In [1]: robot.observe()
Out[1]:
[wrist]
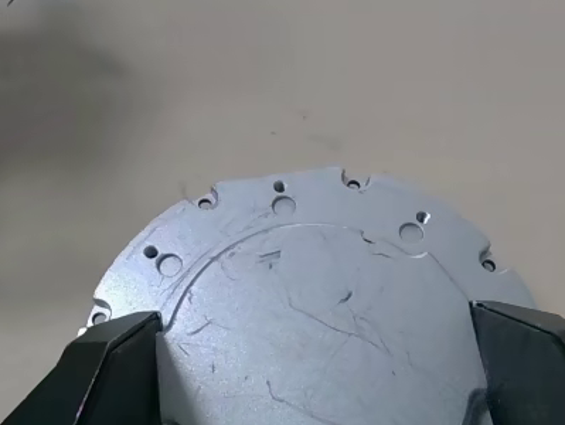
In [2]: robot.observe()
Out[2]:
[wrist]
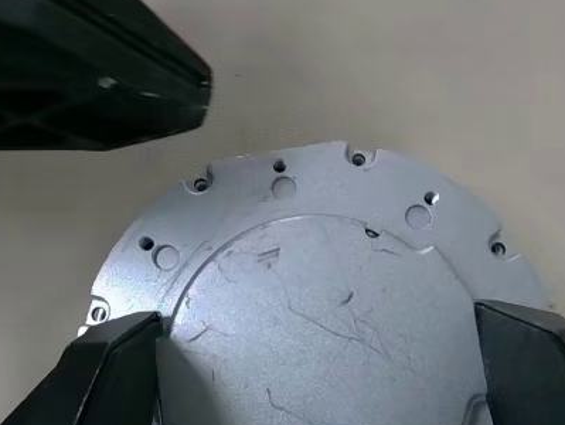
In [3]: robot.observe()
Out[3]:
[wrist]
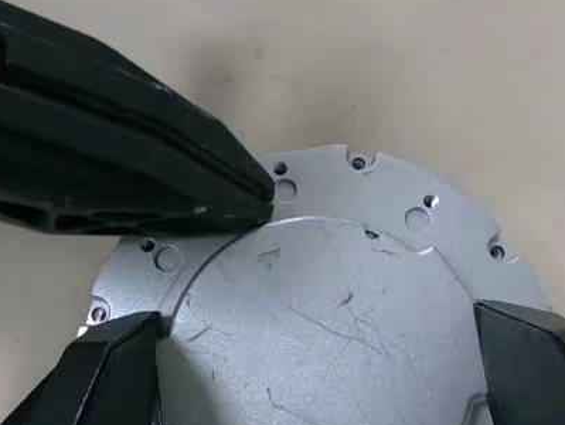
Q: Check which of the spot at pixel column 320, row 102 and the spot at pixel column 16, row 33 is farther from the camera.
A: spot at pixel column 320, row 102
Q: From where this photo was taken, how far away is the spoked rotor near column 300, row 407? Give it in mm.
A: 92
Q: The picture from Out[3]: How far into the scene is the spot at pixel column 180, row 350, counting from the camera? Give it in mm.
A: 96
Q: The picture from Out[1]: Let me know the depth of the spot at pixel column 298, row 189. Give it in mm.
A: 111
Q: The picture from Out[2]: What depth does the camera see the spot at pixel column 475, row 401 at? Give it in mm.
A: 92
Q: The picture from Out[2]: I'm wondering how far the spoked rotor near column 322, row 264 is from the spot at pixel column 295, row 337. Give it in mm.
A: 14
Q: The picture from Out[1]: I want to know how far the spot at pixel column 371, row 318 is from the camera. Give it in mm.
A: 96
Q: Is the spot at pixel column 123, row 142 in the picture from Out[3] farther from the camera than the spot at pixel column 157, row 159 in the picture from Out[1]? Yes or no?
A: no
